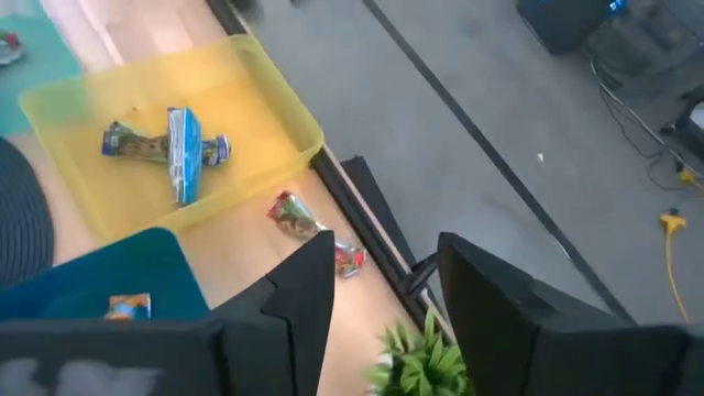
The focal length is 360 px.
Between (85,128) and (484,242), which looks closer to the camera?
(85,128)

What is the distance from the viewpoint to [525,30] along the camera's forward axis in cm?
244.4

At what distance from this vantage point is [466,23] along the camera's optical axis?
7.435ft

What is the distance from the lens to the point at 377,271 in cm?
43.9

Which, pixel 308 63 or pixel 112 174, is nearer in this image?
pixel 112 174

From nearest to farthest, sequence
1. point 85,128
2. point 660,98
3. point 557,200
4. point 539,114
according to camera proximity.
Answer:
1. point 85,128
2. point 557,200
3. point 539,114
4. point 660,98

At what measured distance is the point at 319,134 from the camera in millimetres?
429

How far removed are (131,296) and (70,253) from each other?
0.083m

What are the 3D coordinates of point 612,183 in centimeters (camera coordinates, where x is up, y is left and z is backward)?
(6.9, -151.1, -203.2)

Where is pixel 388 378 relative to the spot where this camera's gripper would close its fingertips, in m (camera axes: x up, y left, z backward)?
(-0.135, -0.021, -0.186)

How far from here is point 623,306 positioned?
5.492 ft

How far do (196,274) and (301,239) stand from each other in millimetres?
121

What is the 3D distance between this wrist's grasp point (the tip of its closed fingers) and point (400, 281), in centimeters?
33.3

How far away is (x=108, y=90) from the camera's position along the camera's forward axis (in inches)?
15.63

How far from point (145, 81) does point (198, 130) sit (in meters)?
0.089

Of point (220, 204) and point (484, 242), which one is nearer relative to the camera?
point (220, 204)

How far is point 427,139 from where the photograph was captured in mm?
1742

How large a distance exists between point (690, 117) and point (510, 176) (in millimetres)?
1582

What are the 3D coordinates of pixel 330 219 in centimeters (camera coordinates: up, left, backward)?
(-3.1, 2.7, -45.0)

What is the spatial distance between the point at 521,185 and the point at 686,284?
3.457 ft

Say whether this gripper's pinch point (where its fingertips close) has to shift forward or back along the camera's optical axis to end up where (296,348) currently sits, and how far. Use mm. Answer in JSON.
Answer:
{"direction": "back", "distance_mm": 39}

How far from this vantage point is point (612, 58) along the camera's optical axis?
240.1 cm

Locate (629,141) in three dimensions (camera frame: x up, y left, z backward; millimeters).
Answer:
(347, -1799, -2264)

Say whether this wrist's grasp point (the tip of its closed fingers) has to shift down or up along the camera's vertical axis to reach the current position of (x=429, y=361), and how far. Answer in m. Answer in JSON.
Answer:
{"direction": "down", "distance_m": 0.116}

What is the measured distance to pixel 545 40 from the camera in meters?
2.431

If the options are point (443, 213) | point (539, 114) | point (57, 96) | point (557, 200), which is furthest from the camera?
point (539, 114)

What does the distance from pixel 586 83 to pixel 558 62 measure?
24.1 cm
